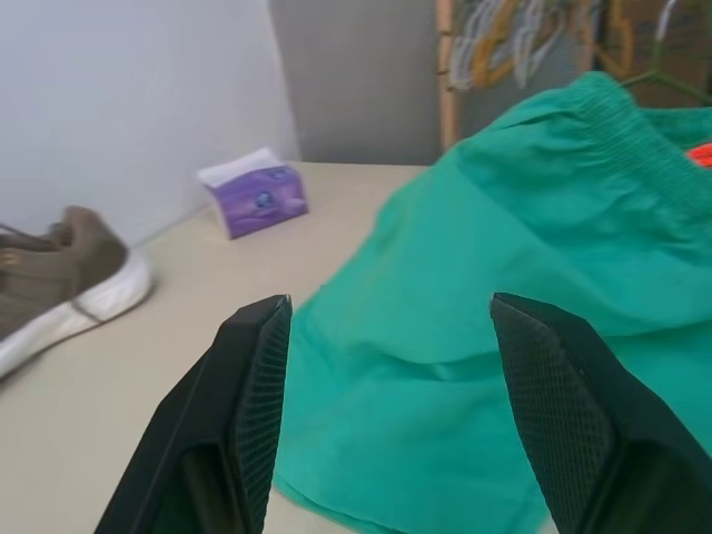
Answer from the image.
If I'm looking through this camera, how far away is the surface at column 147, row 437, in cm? 6.3 cm from the camera.
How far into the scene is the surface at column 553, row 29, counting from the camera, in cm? The surface at column 553, row 29 sits about 59.9 cm away.
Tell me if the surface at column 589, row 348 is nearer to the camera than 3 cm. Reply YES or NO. NO
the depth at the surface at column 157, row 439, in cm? Its depth is about 6.2 cm.
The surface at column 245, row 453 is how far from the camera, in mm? Roughly 66 mm.
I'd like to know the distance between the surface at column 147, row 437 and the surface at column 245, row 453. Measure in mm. 14 mm or so.
